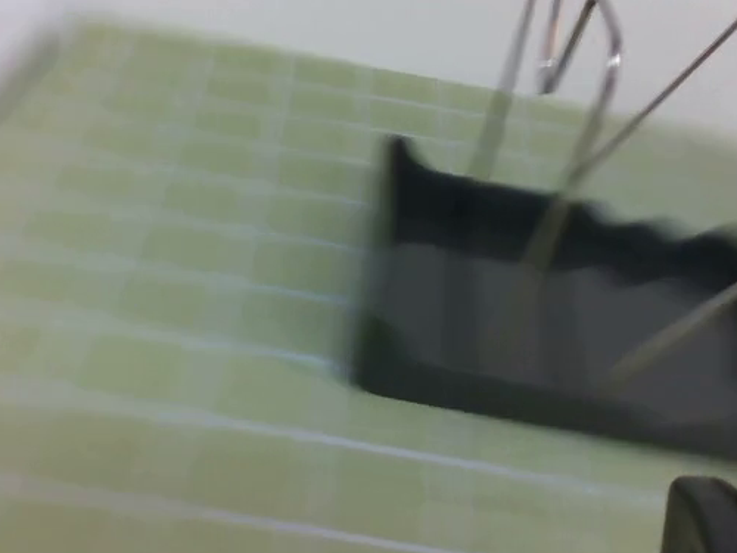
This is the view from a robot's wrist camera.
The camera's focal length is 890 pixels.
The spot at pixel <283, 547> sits 27.5 cm from the camera.
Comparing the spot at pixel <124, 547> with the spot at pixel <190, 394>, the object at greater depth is the spot at pixel <190, 394>.
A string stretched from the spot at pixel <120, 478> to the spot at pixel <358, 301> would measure 13.7 cm.
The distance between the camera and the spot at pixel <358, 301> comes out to 38.5 cm.
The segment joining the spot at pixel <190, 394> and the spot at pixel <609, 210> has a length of 27.4 cm.
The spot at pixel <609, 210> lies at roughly 49.4 cm from the camera.
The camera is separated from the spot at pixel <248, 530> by 27.8 cm.
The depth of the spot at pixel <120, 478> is 28.4 cm.
